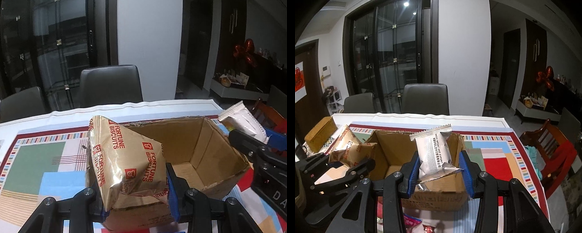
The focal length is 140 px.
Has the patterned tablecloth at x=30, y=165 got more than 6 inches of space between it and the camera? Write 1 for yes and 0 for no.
1

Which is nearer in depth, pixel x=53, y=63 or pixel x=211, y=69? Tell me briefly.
Pixel x=53, y=63, I think.

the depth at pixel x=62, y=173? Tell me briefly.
11.6 inches from the camera.

